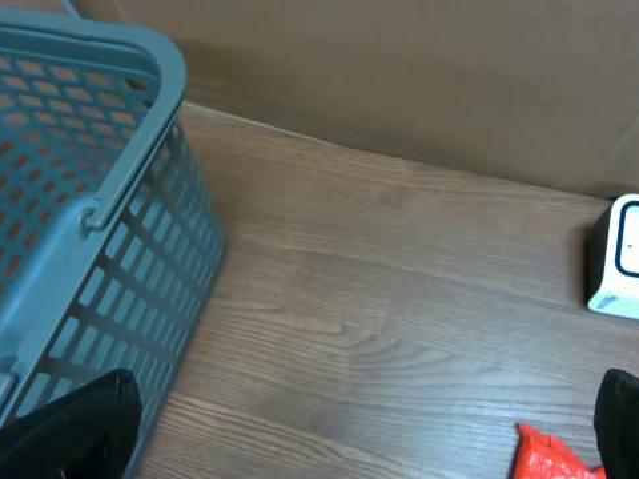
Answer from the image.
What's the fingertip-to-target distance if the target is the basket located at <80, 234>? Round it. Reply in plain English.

Distance from the fingertips to the basket located at <80, 234>: 25 cm.

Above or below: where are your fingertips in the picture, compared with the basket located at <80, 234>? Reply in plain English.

The fingertips appear below the basket located at <80, 234> in the picture.

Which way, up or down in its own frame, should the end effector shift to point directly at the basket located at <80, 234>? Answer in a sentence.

You'd move down.

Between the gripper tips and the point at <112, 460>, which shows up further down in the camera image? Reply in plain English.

The point at <112, 460> is further down in the camera image.

